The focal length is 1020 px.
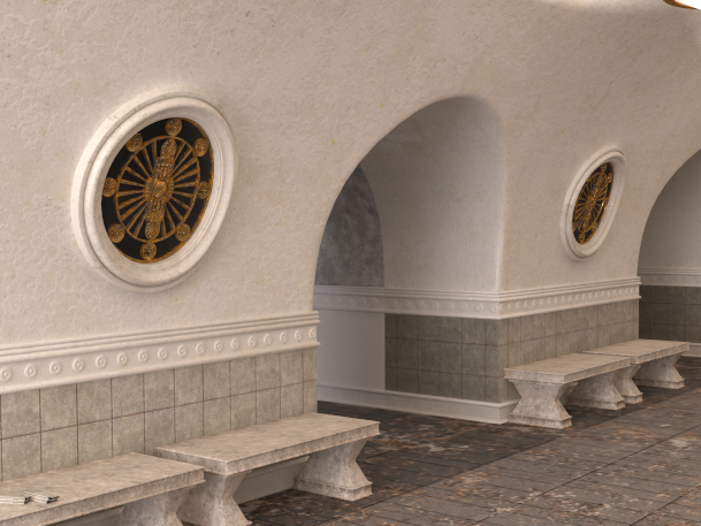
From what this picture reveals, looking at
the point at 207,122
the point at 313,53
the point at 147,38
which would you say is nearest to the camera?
the point at 147,38

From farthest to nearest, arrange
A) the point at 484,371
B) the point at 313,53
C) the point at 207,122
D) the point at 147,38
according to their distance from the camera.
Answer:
the point at 484,371
the point at 313,53
the point at 207,122
the point at 147,38

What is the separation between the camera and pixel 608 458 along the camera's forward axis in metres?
8.15

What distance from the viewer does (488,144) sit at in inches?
353

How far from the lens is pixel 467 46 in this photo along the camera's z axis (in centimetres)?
754

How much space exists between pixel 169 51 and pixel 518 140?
4.26m

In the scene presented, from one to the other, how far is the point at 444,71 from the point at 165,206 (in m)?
2.60

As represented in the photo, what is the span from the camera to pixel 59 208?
17.9 feet

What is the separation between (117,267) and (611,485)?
3.85 m

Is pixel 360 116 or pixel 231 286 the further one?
pixel 360 116

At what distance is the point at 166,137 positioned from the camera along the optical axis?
5.84 metres

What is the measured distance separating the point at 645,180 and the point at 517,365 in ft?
10.3

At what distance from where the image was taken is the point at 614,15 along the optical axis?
27.7 feet

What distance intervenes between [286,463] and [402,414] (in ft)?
9.96

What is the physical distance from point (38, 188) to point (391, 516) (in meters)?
3.01

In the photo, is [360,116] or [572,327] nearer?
[360,116]

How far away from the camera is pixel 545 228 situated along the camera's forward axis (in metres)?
10.1

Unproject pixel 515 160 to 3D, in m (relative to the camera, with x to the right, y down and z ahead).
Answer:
(1.45, -0.91, 9.18)

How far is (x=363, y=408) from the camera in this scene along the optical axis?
34.1ft

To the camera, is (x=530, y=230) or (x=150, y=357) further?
(x=530, y=230)

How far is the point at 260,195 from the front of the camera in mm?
6709

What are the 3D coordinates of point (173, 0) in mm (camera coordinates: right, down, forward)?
(-933, -1380, 5340)

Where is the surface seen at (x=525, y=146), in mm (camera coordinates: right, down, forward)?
(1548, -1032, 9197)
